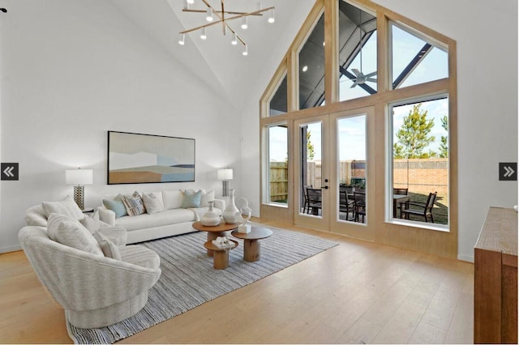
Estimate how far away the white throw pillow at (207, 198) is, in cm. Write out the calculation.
Edge pixels: (207, 191), (207, 206)
Actual size ≈ 32.1 cm
Size in pixels = 206 - 191 = 15 px
Focal length ≈ 250 px
Depth = focal length * actual size / size in pixels = 250 * 32.1 / 15 = 535.0 cm
